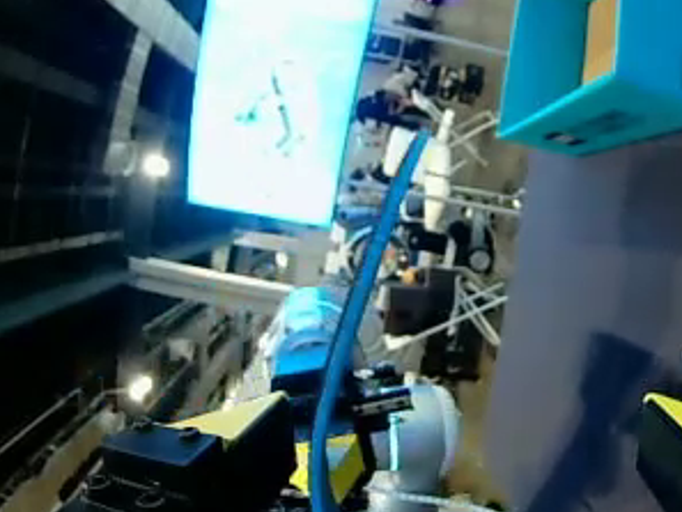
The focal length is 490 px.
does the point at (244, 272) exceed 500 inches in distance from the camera no
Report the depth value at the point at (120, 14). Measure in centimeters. around 498.2 centimeters
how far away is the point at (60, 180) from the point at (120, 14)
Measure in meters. around 2.051 meters
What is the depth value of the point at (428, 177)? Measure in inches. around 115.1 inches
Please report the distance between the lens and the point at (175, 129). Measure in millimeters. around 6490 millimeters
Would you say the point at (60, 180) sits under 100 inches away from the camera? no
